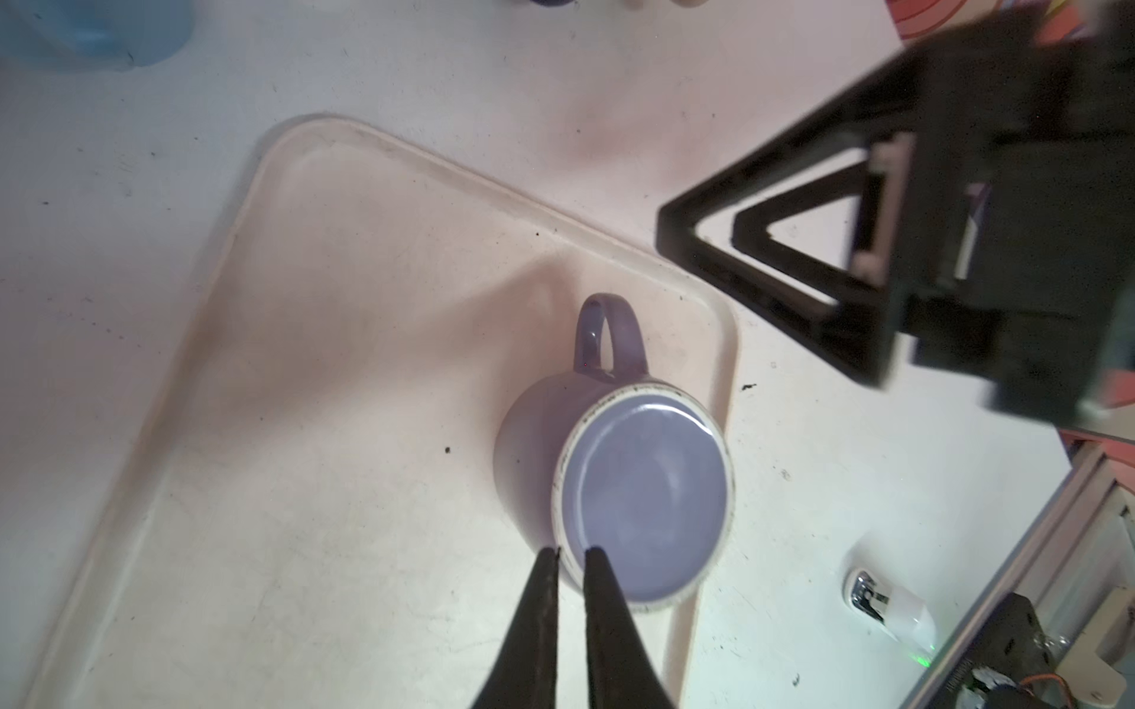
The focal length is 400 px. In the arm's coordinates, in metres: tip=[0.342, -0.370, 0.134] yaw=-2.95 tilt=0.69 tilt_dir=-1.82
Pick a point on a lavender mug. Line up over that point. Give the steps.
Lavender mug: at (569, 476)
Going straight down, the gripper lands at: (489, 489)
Error right in the image ~ 0.009 m
Error up in the image ~ 0.018 m
Image right, in the arm's axes = (cos(yaw), sin(yaw)) = (cos(-2.95), sin(-2.95)) = (-0.982, -0.190)
Image up, in the arm's axes = (-sin(yaw), cos(yaw)) = (0.190, -0.982)
Move = error right * image right + error up * image up = 0.009 * (-0.982, -0.190) + 0.018 * (0.190, -0.982) = (-0.005, -0.019) m
Target = tip + move = (0.342, -0.370) + (-0.005, -0.019) = (0.337, -0.389) m
Distance to move = sqrt((-0.005)**2 + (-0.019)**2) = 0.01965 m
Lined up before moving (within 0.02 m)? 0.01965 < 0.02, so yes
